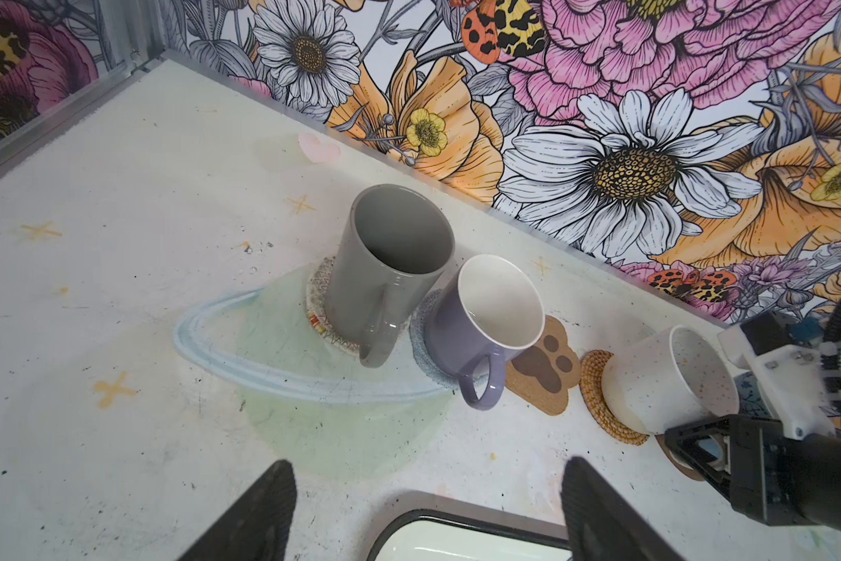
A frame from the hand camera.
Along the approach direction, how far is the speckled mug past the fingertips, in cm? 19.1cm.
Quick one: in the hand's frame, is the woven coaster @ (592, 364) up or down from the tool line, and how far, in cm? 18.8cm down.
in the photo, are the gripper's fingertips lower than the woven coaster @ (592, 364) Yes.
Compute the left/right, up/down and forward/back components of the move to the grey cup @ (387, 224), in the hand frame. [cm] 3.3cm left, 0.0cm up, 21.9cm forward.
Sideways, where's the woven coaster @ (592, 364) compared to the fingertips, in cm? 20.5cm right.
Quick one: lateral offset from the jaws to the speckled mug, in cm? 22.8cm right.
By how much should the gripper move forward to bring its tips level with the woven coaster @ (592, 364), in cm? 27.8cm.
